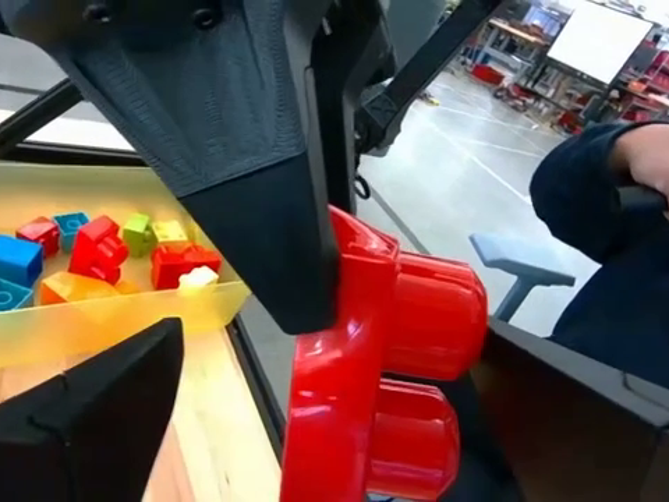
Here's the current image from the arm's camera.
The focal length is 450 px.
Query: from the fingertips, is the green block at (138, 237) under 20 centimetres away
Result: No
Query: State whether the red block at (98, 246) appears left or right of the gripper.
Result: Left
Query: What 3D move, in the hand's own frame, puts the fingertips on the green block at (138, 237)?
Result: 16.0 centimetres to the left, 8.3 centimetres down and 33.6 centimetres forward
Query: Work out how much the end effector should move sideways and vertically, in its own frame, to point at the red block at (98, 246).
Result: 17.2 centimetres to the left and 6.8 centimetres down
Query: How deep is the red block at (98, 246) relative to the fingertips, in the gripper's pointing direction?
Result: 26.7 centimetres
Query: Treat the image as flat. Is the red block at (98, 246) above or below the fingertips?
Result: Above
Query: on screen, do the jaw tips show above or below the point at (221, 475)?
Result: Above
